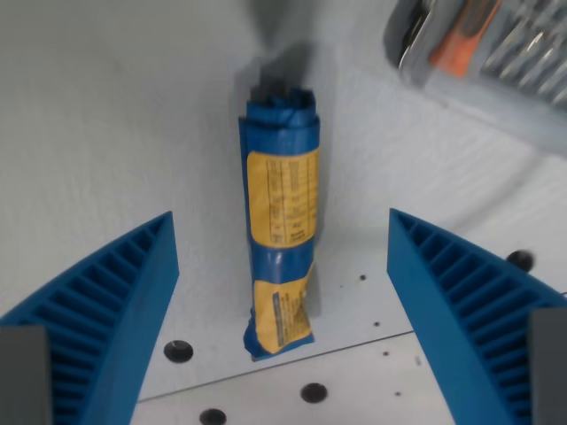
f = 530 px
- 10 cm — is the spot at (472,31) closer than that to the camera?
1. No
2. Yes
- 1.
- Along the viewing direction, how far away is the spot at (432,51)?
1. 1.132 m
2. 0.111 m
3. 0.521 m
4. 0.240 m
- 4.
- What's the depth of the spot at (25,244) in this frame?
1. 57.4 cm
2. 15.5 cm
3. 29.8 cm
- 3.
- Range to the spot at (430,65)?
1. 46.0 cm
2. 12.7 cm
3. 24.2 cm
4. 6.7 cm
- 3.
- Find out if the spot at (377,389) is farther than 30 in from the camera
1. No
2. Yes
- 1.
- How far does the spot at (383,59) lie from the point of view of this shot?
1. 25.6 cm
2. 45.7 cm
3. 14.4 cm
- 1.
